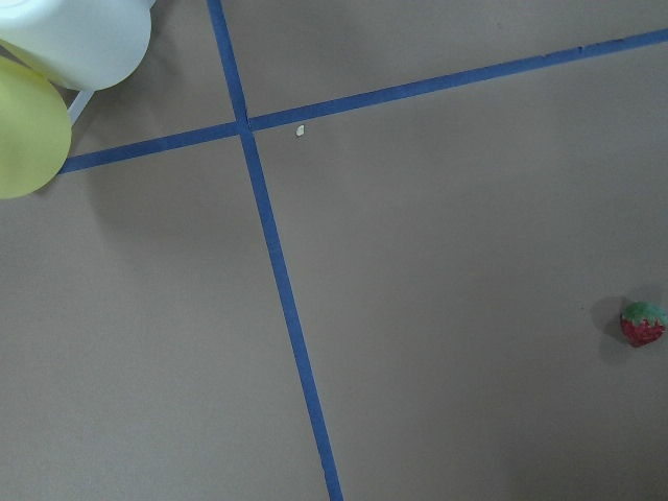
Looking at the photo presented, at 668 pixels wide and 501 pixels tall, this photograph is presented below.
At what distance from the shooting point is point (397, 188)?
364 mm

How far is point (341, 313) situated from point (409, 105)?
16.4 centimetres

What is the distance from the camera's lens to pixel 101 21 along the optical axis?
0.733 feet

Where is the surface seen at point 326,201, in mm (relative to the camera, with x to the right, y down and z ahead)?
(-6, -38, 360)

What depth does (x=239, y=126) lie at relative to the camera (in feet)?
1.15

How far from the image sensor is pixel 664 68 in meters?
0.38

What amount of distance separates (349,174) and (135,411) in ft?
0.76

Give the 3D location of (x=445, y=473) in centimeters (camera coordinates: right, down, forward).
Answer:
(8.6, 17.1, 37.6)

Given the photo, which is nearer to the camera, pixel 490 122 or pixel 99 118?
pixel 99 118

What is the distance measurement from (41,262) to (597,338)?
1.384ft

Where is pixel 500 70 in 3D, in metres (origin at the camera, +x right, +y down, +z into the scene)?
(0.126, -0.139, 0.369)

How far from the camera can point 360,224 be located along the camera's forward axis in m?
0.36

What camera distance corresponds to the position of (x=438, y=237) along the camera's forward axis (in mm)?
369

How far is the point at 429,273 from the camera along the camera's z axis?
369 millimetres

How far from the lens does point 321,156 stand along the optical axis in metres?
0.36

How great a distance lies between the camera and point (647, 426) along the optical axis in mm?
392

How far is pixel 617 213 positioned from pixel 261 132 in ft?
0.93

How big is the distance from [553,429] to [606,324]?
94 mm

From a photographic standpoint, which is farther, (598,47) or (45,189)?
(598,47)

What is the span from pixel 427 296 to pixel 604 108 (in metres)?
0.20

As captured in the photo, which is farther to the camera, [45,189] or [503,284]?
[503,284]
